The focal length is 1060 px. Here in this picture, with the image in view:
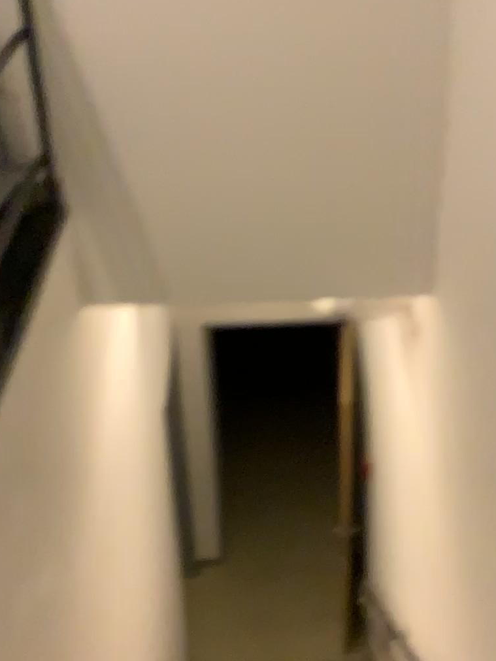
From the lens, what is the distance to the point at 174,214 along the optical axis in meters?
3.45

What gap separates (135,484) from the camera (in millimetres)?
4869

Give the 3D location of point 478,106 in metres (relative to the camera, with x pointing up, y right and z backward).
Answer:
(0.53, 0.55, -2.54)

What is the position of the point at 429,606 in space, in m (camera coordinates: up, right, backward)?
(-0.95, 0.63, -3.61)

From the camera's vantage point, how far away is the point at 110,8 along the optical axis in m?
3.14

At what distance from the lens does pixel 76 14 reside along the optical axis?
3147 millimetres

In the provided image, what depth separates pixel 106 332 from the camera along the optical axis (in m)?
4.30

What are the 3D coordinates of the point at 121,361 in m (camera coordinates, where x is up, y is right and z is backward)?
(-0.14, -0.56, -4.70)

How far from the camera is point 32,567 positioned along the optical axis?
2.86 meters

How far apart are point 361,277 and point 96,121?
0.99 metres

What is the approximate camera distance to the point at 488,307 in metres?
2.52

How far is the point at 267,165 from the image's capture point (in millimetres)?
3374

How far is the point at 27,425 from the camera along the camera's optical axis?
114 inches

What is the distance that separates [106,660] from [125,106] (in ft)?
6.48
